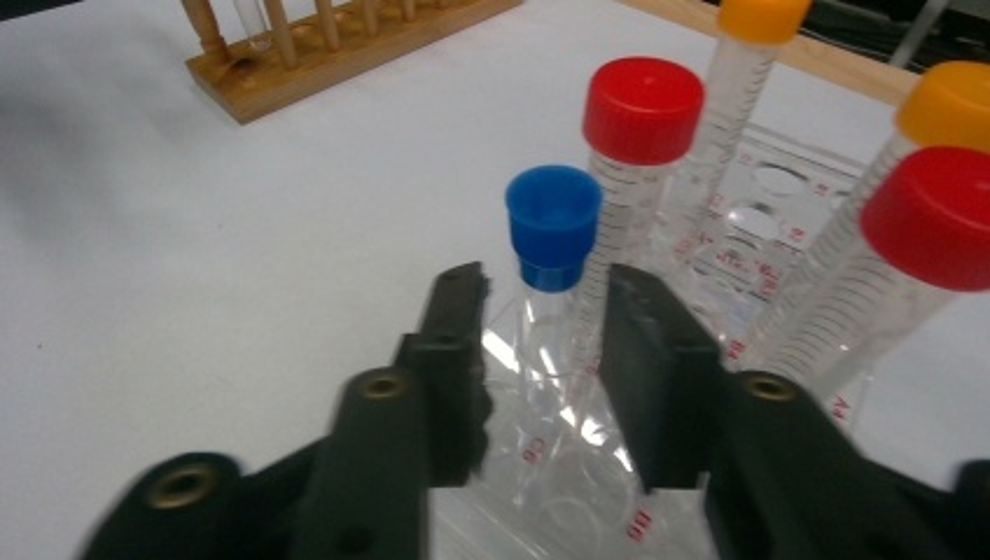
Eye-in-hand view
[request] Trimming a strip off just one side edge, which side, left or right, would you crop to cut out the blue cap at (554, 192) but keep the test tube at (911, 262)?
A. right
B. left
[reply] B
[request] Seen by the camera, which item is not farther left, the blue cap at (554, 192) or the test tube?
A. the blue cap
B. the test tube
[reply] B
